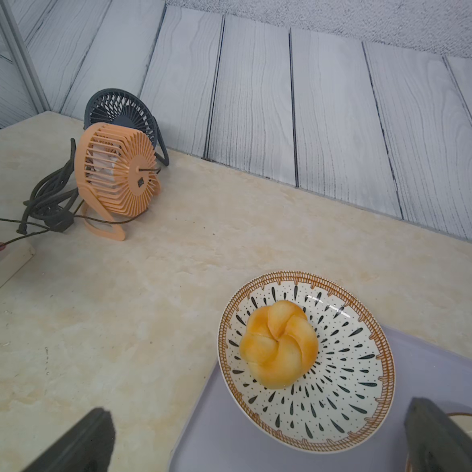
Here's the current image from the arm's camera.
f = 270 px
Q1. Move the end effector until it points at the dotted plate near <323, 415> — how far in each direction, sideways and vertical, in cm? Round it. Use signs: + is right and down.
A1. [8, 17]

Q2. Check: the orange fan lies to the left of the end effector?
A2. Yep.

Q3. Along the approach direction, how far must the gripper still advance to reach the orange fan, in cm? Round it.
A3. 33

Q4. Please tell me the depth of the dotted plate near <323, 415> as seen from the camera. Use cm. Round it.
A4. 28

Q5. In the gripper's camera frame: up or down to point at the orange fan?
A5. up

